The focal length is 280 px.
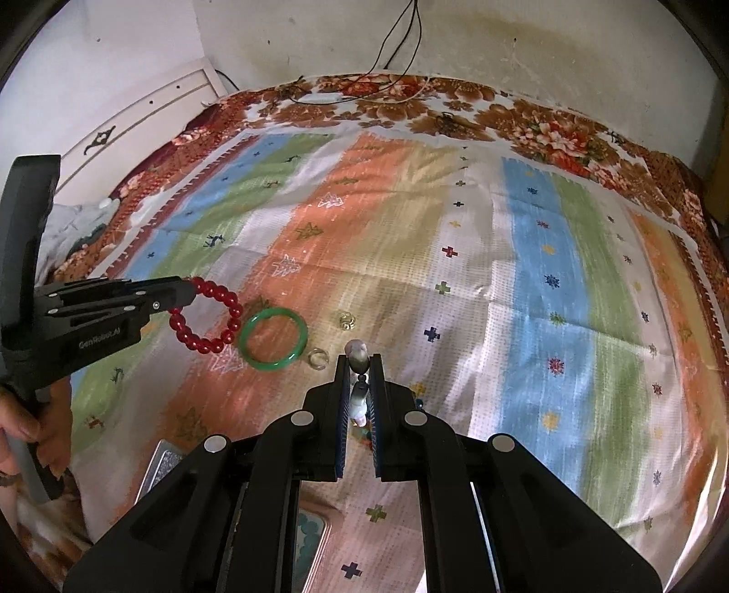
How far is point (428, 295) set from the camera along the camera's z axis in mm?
294

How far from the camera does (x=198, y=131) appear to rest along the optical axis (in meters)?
0.722

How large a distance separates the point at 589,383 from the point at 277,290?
37.2cm

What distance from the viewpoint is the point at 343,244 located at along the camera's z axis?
353 millimetres

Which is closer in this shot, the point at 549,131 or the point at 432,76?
the point at 549,131

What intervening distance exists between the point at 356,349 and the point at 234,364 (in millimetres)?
196

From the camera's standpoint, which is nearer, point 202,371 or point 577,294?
point 202,371

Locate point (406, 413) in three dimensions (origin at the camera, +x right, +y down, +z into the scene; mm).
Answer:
(13, 35, 79)

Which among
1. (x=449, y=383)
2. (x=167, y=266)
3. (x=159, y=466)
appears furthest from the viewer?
(x=167, y=266)

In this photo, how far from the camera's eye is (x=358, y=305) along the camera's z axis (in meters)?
0.298

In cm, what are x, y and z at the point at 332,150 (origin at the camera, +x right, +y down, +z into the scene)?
(-6.3, -30.1, 51.4)

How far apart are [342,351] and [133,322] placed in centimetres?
19.4

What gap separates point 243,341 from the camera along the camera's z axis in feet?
0.912

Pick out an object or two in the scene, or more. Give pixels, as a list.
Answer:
- small clear ring [317,357]
- green bangle [273,338]
- small gold-coloured ring [346,320]
- pale bead bracelet [359,356]

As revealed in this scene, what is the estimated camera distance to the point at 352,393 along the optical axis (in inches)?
4.49

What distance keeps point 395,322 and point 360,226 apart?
0.158 m

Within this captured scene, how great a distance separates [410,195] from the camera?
0.413 m

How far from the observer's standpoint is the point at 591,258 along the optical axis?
12.51 inches
